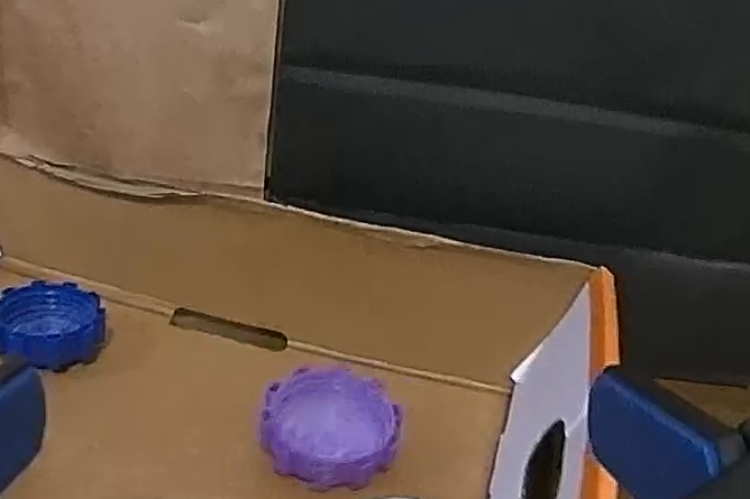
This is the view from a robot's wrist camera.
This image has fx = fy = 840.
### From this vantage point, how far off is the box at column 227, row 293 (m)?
0.395 m.

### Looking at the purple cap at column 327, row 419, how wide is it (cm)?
5.3 cm.

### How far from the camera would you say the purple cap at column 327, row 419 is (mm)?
307 mm.

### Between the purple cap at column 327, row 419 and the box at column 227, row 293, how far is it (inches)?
4.2 in.

